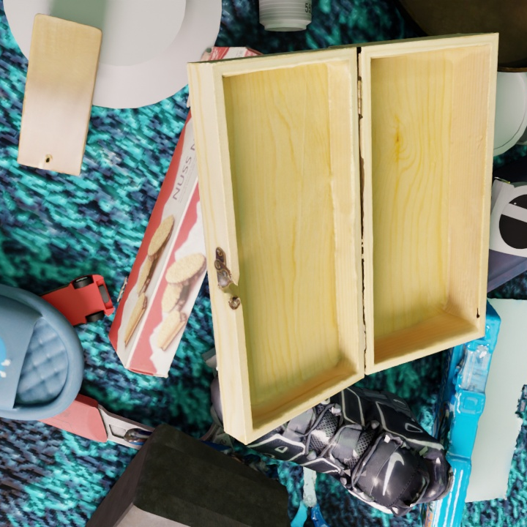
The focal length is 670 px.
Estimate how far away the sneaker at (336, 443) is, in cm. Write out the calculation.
Edge pixels: (247, 445), (451, 481)
Physical size across the line of sight ≈ 18.3 cm
Size in pixels = √((451 − 247)² + (481 − 445)²) = 207 px
Distance = focal length × physical size ÷ size in pixels = 670 × 18.3 ÷ 207 = 59.2 cm
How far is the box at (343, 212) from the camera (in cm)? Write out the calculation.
Edge pixels: (253, 56), (253, 440)
Physical size across the line of sight ≈ 27.8 cm
Size in pixels = 440 − 56 = 384 px
Distance = focal length × physical size ÷ size in pixels = 670 × 27.8 ÷ 384 = 48.5 cm
